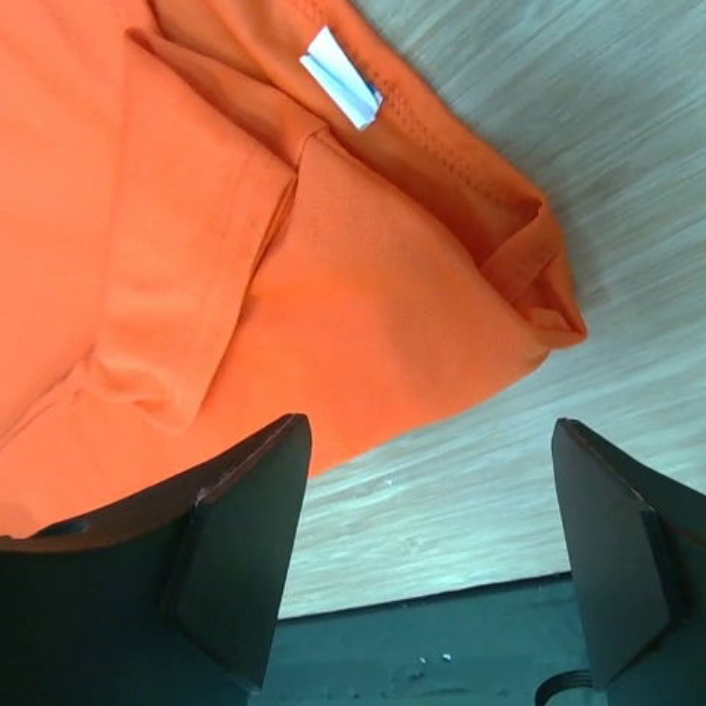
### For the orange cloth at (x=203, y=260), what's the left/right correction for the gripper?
left: 80 millimetres

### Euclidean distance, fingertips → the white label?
about 104 millimetres

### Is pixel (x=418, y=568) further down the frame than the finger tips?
yes

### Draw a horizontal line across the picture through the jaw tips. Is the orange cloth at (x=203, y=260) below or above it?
above

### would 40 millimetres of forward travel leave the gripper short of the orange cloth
yes

